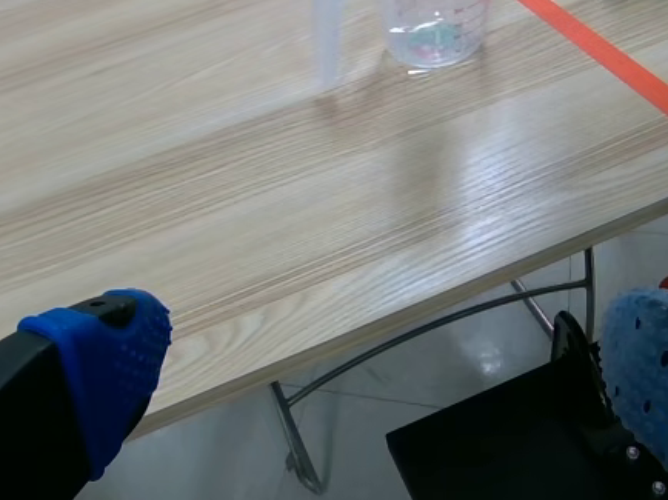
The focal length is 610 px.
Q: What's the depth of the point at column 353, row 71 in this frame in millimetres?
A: 461
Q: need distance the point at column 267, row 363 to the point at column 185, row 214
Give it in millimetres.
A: 130
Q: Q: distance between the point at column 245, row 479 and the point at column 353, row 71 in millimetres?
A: 792
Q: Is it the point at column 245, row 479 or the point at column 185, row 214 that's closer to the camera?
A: point at column 185, row 214
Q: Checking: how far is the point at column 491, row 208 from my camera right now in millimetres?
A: 352
